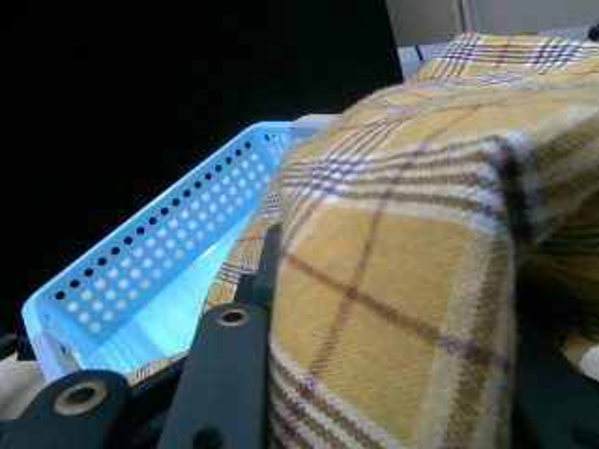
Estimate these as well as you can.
How much distance separates the camera from the basket seen at x=152, y=272?
A. 41.8 centimeters
B. 66.3 centimeters

A.

Depth of point x=160, y=337 from the viewer?
A. 21.6 centimeters
B. 37.6 centimeters

B.

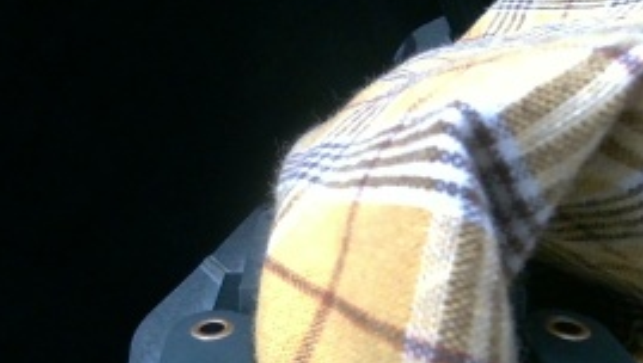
How much distance separates the camera from point x=20, y=323?
A. 57.4 centimeters
B. 291.1 centimeters
C. 98.7 centimeters
D. 169.5 centimeters

C.

Depth of point x=3, y=194 from the viewer?
A. 91.8 centimeters
B. 42.7 centimeters

A.

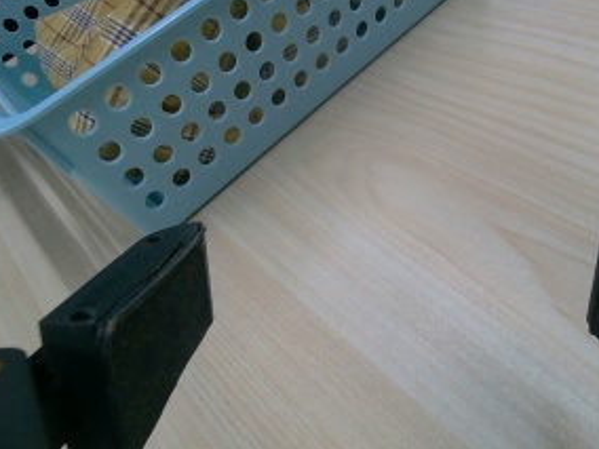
How much distance separates the camera from point x=306, y=410?
A. 15.7 centimeters
B. 7.9 centimeters
C. 22.1 centimeters
D. 11.2 centimeters

A.

Depth of the cloth seen at x=123, y=7 from the viewer?
A. 18.8 centimeters
B. 6.2 centimeters
C. 10.8 centimeters
D. 32.8 centimeters

A.

